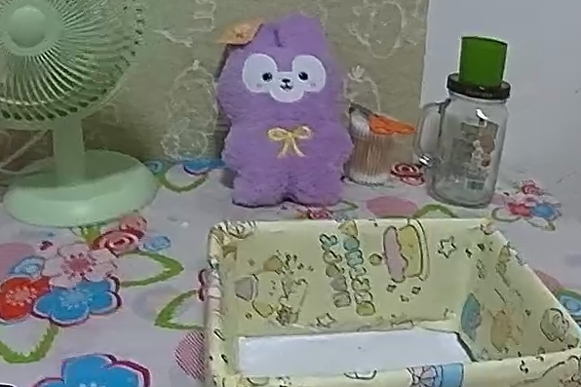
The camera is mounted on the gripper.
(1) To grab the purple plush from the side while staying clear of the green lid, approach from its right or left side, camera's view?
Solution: left
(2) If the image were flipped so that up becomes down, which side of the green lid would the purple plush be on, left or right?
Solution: left
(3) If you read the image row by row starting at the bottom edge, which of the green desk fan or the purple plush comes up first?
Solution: the purple plush
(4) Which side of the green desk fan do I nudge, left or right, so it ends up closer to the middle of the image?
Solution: left
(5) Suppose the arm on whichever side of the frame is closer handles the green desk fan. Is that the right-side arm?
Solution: no
